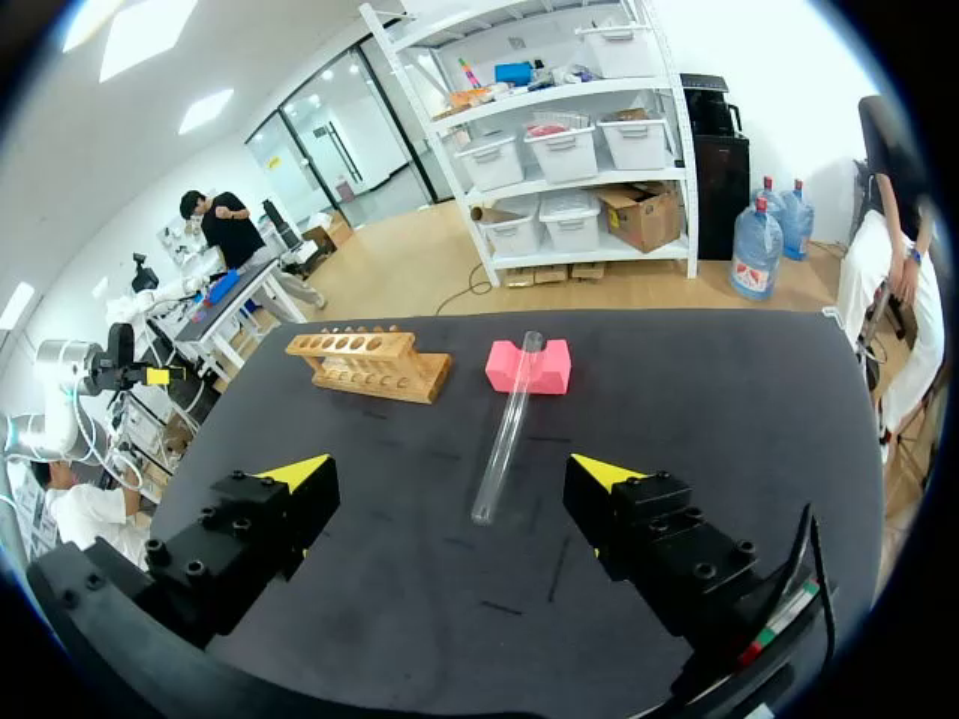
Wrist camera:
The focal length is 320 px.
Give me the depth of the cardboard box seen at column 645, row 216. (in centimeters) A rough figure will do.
117 centimetres.
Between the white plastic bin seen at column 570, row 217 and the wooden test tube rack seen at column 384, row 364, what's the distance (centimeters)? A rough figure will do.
129 centimetres.
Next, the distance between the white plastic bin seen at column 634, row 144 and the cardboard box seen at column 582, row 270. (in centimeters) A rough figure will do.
75 centimetres.
